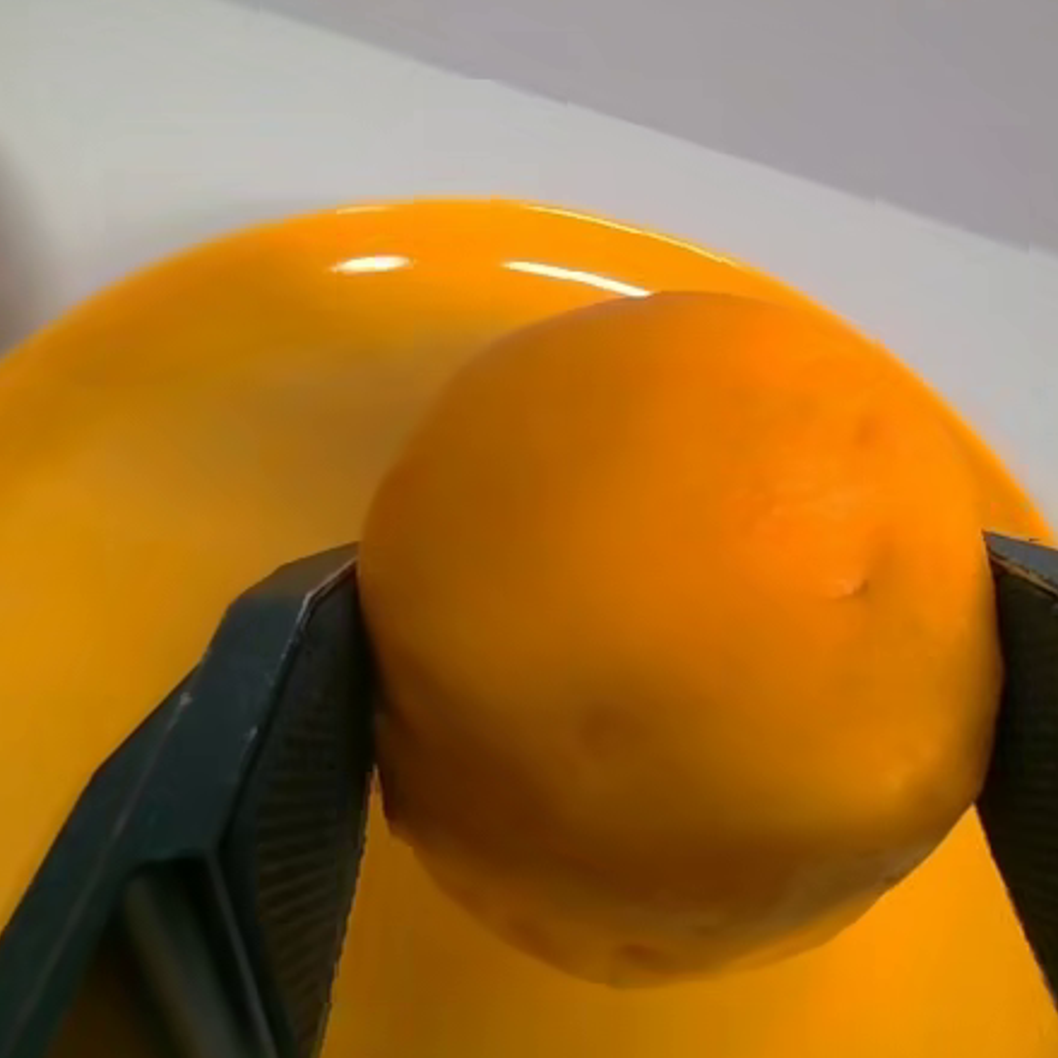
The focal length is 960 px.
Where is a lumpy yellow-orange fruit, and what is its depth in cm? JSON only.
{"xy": [676, 568], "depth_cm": 7.1}
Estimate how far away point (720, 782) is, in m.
0.07
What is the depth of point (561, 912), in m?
0.08
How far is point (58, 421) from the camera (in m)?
0.16
